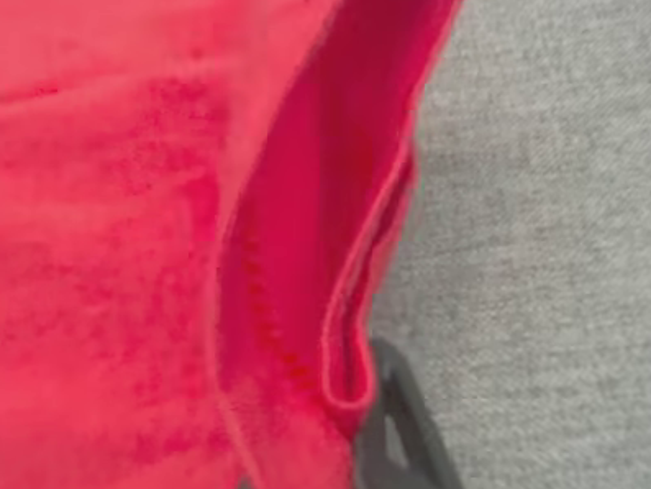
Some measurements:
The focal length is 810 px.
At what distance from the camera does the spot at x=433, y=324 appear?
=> 116 millimeters
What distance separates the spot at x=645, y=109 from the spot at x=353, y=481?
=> 84 millimeters
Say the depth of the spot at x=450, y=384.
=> 110 millimeters
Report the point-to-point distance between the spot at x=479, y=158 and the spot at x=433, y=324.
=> 32 millimeters
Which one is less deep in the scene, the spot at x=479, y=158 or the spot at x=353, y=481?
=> The spot at x=353, y=481
